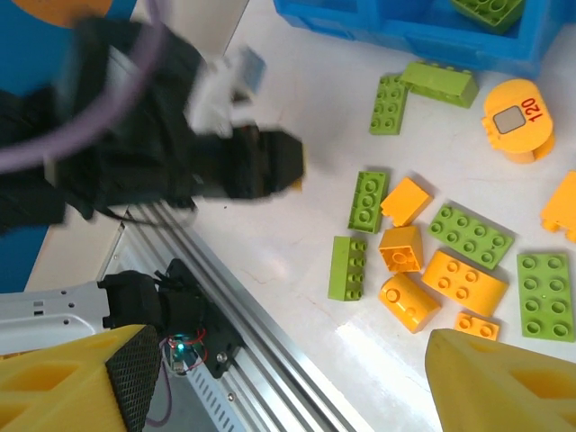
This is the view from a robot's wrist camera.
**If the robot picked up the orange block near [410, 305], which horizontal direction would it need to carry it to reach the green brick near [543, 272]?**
right

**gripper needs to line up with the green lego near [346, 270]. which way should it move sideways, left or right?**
right

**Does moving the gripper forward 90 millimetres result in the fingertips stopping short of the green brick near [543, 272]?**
yes

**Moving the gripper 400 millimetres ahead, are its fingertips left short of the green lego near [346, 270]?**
no

